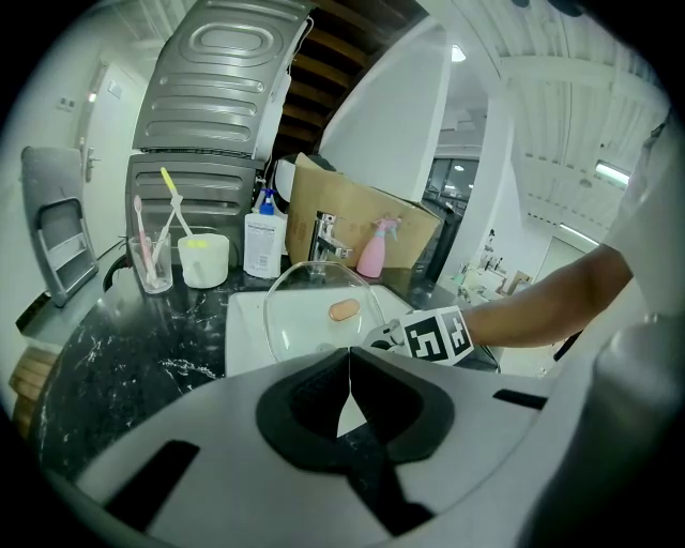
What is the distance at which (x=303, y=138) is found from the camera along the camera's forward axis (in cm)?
168.5

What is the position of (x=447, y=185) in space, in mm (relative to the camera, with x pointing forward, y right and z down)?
(4578, 3487, -2908)

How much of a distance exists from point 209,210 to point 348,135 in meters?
1.607

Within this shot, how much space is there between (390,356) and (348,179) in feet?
1.504

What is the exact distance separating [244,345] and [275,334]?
6.5cm

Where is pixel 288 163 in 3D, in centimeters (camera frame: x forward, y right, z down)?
(110.9, -45.0, -86.0)

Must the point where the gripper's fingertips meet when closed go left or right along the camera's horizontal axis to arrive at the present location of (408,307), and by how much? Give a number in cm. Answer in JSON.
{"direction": "right", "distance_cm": 17.8}

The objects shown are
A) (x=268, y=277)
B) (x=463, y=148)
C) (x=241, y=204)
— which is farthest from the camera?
(x=463, y=148)

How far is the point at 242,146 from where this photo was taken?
16.92 inches

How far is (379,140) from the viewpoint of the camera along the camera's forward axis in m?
1.045

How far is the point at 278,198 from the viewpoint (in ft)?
3.860

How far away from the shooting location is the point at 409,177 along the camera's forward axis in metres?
0.869

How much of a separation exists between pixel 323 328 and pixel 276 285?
0.141m

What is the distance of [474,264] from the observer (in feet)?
3.696

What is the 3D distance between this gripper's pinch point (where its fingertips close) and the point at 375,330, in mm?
183

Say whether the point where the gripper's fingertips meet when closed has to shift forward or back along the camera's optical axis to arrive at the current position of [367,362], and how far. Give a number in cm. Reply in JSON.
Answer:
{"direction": "back", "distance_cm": 2.4}

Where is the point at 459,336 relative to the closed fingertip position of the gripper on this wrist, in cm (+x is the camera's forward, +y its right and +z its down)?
(5.9, 13.5, 2.8)

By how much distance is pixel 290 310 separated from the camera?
346mm

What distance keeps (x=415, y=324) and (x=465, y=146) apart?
612.1 centimetres

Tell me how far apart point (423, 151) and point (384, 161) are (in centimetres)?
31.9

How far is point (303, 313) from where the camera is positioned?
35.2cm

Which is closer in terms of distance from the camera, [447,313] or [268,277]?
[447,313]

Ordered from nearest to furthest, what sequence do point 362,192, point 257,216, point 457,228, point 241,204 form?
1. point 257,216
2. point 362,192
3. point 241,204
4. point 457,228

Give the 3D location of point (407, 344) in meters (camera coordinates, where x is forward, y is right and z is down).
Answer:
(0.203, 0.085, 0.100)

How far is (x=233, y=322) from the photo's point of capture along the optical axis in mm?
253

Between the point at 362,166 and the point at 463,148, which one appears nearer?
the point at 362,166

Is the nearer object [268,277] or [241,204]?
[268,277]
